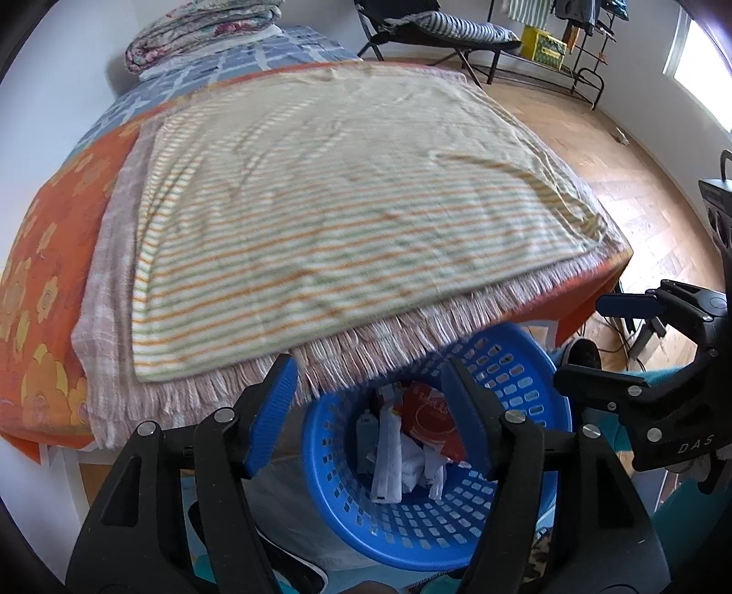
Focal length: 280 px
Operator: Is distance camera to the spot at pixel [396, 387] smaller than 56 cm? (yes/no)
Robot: Yes
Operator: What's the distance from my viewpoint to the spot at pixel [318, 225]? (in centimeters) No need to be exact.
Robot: 22 cm
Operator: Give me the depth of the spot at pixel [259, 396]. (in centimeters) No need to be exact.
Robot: 8 cm
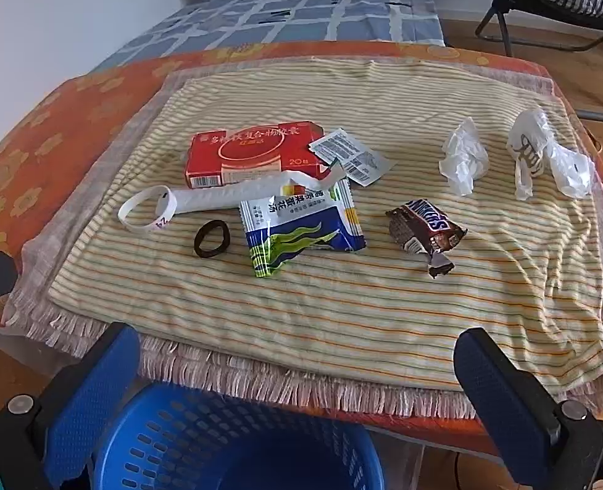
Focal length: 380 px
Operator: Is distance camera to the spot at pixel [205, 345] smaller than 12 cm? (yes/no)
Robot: No
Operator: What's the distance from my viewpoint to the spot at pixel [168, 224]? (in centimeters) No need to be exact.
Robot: 37 cm
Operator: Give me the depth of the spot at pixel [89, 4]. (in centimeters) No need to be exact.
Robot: 87 cm
